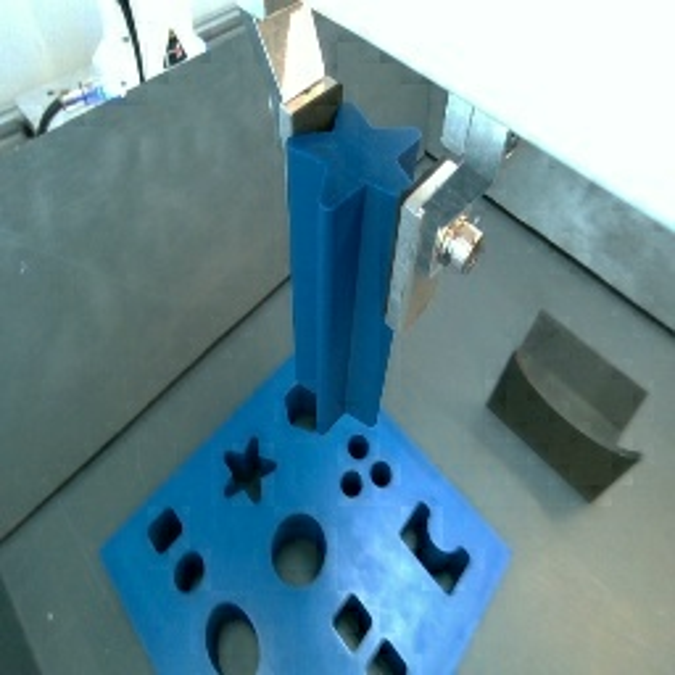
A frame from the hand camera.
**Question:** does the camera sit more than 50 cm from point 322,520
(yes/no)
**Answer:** No

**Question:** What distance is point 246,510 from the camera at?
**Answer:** About 34 cm

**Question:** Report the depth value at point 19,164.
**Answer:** About 35 cm

